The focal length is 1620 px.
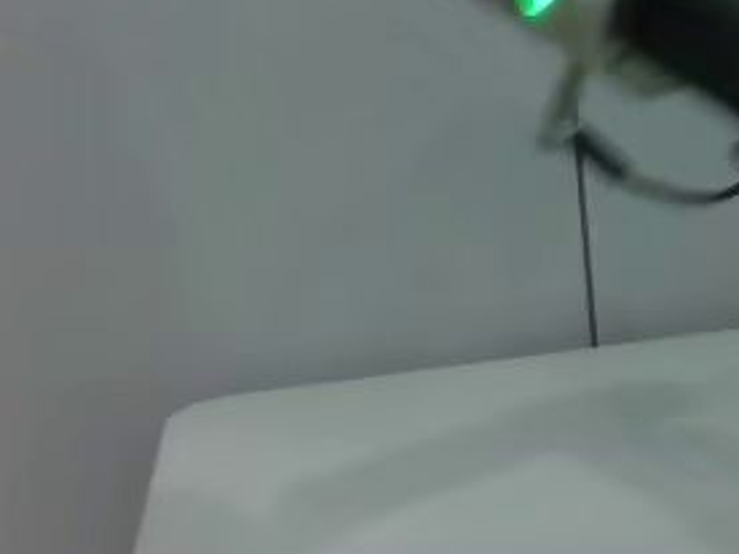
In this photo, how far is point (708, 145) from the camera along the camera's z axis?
31.97 inches

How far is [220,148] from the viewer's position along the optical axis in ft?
2.597

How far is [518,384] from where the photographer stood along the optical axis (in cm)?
77.3

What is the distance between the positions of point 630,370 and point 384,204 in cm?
14.7

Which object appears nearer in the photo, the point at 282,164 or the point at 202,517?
the point at 202,517

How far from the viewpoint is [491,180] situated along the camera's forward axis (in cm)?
80.7

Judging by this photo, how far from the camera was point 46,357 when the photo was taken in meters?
0.813

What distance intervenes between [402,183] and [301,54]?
81mm

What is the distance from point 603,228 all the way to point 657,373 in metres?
0.088

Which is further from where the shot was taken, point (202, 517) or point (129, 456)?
point (129, 456)

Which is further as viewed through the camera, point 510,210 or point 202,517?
point 510,210

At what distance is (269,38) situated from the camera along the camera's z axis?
30.66 inches

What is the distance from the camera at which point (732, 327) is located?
84.3 cm

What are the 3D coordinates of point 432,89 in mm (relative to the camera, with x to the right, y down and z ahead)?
(31, -92, 791)

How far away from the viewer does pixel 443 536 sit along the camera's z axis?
61.2 cm

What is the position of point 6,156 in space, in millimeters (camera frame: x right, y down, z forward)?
(-170, -57, 785)

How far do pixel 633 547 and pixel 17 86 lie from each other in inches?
14.64

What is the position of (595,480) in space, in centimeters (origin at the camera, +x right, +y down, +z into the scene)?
(9.1, 8.2, 64.9)

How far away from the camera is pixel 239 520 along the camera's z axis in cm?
64.9

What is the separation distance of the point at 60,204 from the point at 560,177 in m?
0.244

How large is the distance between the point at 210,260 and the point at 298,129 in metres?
0.078
